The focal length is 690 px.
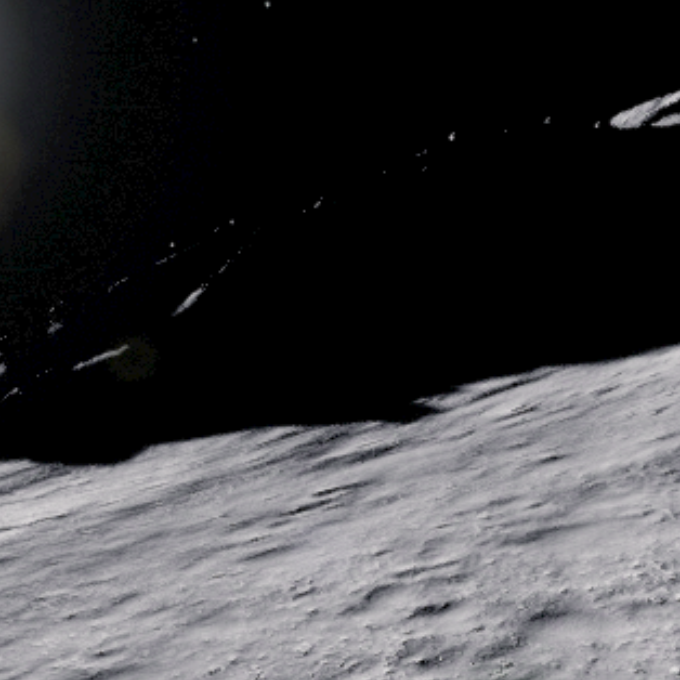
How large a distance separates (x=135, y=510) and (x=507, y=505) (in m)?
10.3

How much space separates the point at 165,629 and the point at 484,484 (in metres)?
6.58

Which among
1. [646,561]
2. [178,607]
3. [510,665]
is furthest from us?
[178,607]

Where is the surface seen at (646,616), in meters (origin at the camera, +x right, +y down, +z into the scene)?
(2.75, 2.60, 6.64)

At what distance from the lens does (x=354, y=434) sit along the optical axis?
69.3 feet

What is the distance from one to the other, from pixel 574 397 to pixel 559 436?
3678mm

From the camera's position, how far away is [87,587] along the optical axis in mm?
10935

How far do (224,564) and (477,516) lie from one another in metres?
4.06

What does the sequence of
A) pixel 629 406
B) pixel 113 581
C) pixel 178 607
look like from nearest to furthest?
1. pixel 178 607
2. pixel 113 581
3. pixel 629 406

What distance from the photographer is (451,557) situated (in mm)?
9226

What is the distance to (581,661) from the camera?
19.6 ft

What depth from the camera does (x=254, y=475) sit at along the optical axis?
18456mm

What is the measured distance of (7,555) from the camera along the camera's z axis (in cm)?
1491

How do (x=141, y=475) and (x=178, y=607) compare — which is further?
(x=141, y=475)

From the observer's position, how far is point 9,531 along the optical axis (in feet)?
59.0

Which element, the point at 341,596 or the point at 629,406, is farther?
the point at 629,406

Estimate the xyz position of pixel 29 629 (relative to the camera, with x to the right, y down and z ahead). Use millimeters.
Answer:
(-4654, 4376, 9290)

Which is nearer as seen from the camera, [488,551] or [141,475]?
[488,551]

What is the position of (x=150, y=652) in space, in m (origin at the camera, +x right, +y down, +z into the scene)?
(-2.26, 3.80, 7.64)

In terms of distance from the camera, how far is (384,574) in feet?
29.5

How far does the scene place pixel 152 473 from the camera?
23.5m

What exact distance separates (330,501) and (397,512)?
2193 millimetres

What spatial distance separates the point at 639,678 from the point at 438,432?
12950mm
